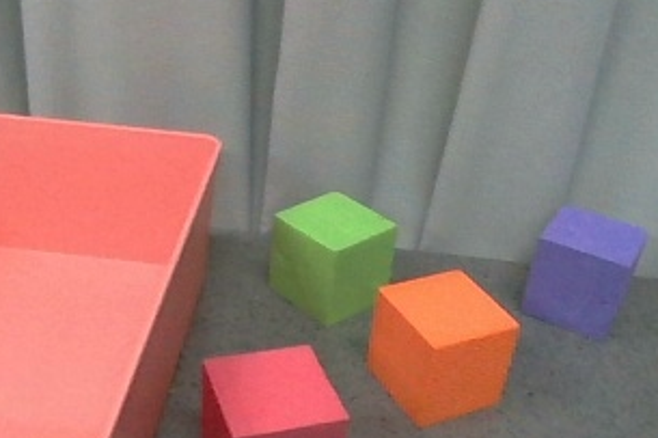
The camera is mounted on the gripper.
### The purple block seen at (590, 253): how wide in inches? Number only.
2.5

### please estimate depth for the purple block seen at (590, 253)
[inches] Number only.
22.1

